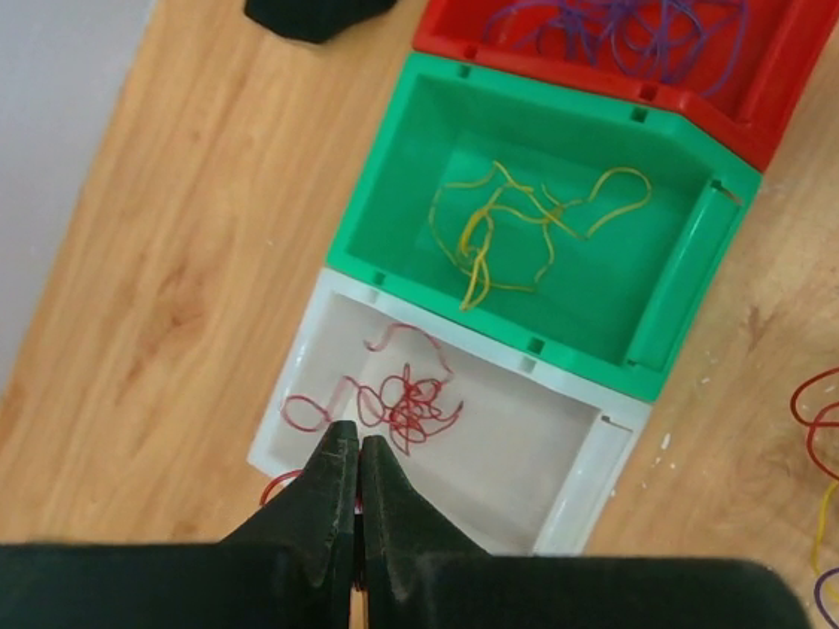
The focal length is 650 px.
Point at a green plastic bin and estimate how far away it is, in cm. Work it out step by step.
Location: (604, 319)
Edge pixels: (375, 143), (709, 278)
Size in the image = √((709 − 375)² + (278 − 143)²) = 360 px
Physical size ≈ 18.1 cm
Distance from the camera = focal length × physical size ÷ size in the image = 650 × 18.1 ÷ 360 = 32.7 cm
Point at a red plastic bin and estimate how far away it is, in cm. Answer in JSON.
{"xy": [744, 112], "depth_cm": 29.5}
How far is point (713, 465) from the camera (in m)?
0.336
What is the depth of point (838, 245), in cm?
31.5
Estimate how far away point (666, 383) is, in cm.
34.7
